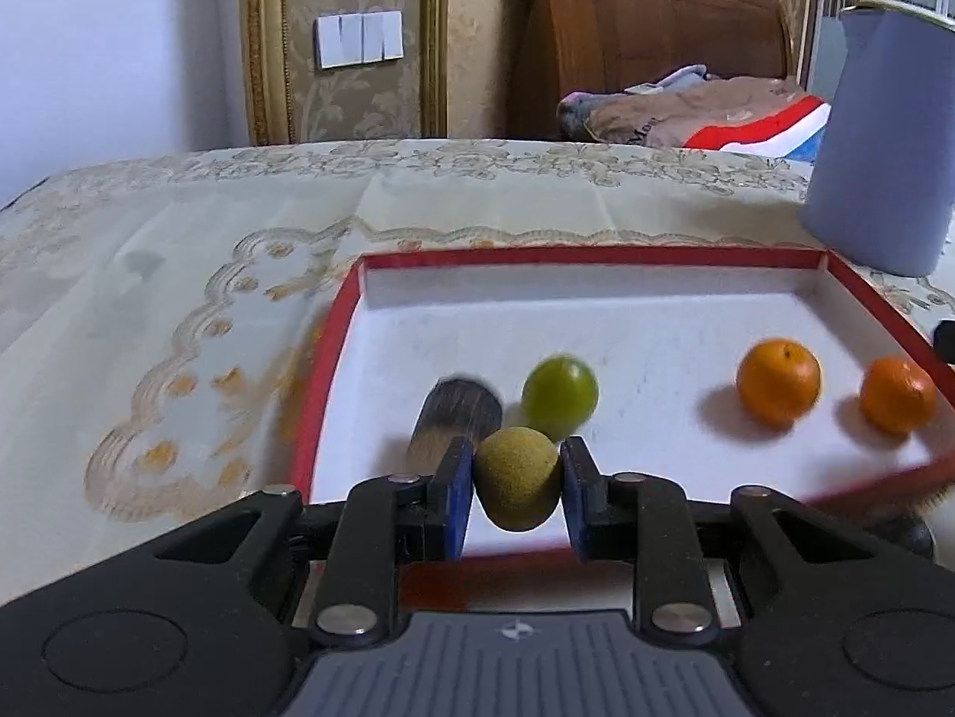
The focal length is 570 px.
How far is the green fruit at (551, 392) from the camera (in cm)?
24.3
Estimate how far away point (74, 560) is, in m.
0.165
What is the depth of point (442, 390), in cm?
22.6
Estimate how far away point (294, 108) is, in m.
0.849
